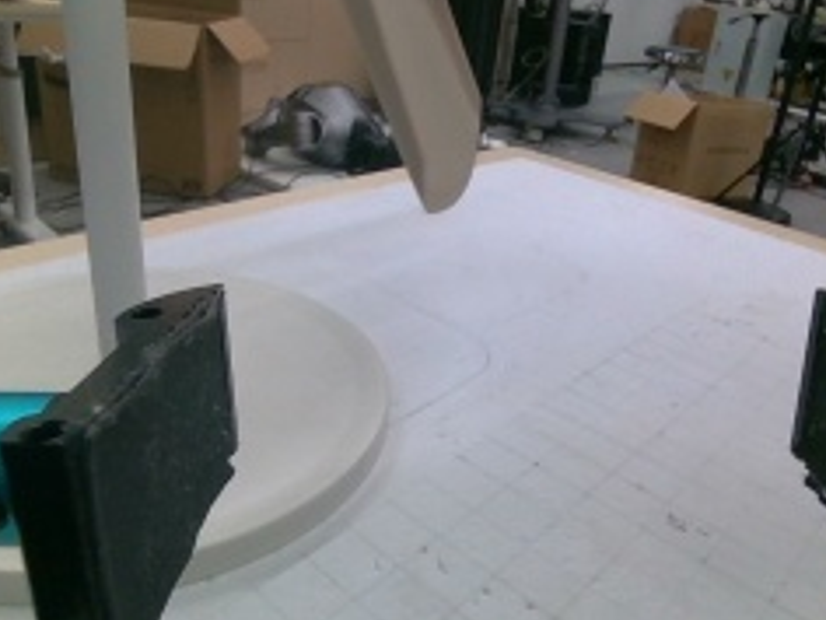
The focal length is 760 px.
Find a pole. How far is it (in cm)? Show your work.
Pixel: (99, 103)
Edge pixels: (70, 114), (129, 108)
Size in the image = sqrt((129 - 70)^2 + (114 - 108)^2) = 59 px
Actual size: about 1.9 cm
Depth = focal length * actual size / size in the image = 760 * 1.9 / 59 = 24.5 cm
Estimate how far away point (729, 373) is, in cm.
38.7
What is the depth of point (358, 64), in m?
3.097
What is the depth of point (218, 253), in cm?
44.6
